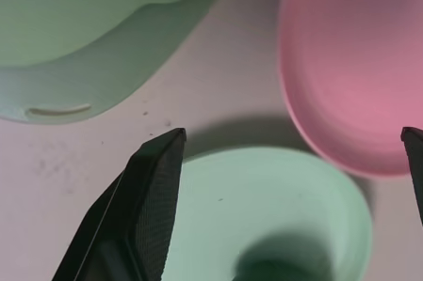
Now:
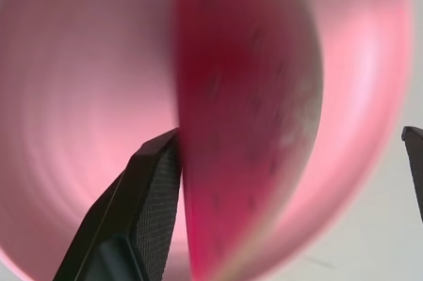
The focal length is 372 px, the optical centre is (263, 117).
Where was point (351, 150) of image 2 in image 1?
out of view
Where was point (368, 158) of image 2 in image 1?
out of view
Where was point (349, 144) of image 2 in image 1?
out of view
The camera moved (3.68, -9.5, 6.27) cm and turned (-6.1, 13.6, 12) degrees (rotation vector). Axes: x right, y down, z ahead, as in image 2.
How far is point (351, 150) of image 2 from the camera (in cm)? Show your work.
Match in image 1: out of view, so can't triangulate
Estimated depth ≈ 21.8 cm
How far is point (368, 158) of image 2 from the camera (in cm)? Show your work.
Match in image 1: out of view, so can't triangulate
Estimated depth ≈ 22.5 cm
